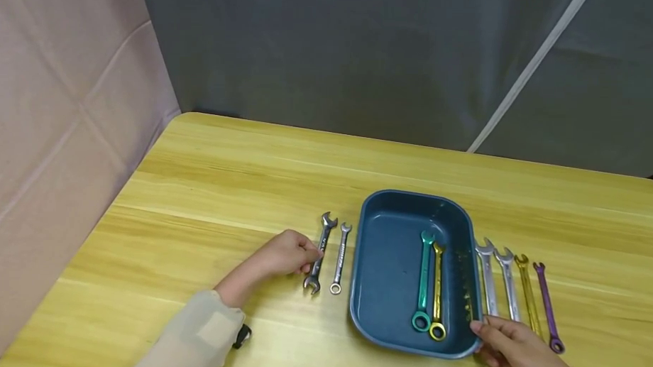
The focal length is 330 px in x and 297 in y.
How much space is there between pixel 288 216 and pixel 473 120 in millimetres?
378

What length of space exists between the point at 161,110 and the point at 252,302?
0.505 meters

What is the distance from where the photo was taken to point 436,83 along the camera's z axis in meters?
0.544

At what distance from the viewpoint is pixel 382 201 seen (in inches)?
21.35

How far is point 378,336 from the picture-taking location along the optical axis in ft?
1.481

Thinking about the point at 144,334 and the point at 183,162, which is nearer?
the point at 144,334

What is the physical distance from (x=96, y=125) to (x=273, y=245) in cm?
34.6

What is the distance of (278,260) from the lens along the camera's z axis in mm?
420

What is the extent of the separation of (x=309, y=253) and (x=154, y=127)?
1.570 feet

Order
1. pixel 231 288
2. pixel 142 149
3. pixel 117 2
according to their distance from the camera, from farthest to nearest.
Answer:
pixel 142 149 > pixel 117 2 > pixel 231 288

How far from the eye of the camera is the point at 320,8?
469 millimetres

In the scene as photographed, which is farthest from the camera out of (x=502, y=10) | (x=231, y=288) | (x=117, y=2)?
(x=117, y=2)

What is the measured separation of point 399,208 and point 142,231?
41.5 cm

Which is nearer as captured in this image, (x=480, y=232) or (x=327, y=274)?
(x=327, y=274)

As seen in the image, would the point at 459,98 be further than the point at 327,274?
Yes

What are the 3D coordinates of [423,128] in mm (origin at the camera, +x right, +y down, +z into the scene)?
(187, -119, 640)

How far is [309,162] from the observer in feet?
2.048

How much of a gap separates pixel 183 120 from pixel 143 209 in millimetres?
228

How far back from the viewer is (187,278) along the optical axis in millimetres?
491

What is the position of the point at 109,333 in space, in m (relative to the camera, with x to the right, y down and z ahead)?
(-0.287, 0.220, 0.439)

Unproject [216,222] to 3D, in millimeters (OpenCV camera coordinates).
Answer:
(-181, 71, 544)

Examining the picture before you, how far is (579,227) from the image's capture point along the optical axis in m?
0.575

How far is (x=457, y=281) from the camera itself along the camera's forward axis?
1.638ft
